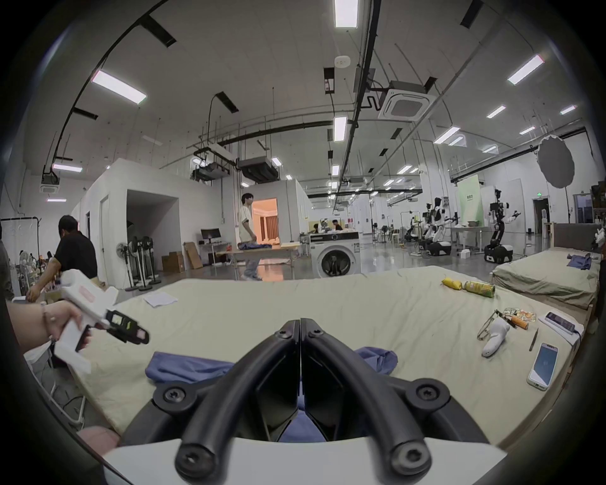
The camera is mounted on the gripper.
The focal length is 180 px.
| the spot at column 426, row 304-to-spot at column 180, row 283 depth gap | 57.8 cm. |
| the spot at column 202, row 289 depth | 100.6 cm. |
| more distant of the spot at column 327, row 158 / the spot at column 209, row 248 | The spot at column 327, row 158. |
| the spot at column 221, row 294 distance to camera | 91.7 cm. |
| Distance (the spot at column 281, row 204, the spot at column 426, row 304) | 693.1 cm. |
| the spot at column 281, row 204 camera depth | 711.5 cm. |
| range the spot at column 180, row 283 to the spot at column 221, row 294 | 52.5 cm. |
